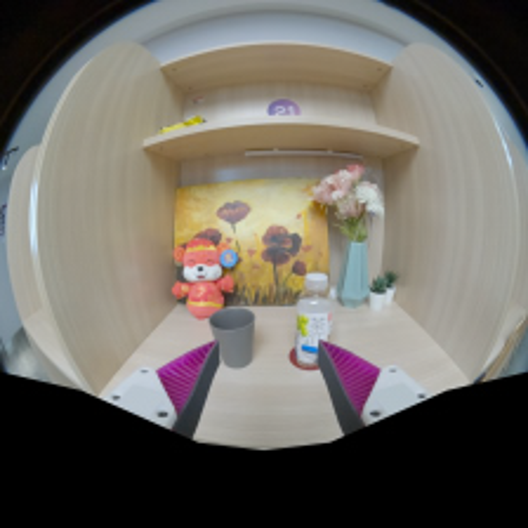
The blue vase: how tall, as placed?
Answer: 19.0 cm
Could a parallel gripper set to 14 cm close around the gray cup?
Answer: yes
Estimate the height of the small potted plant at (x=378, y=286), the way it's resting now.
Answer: 9.0 cm
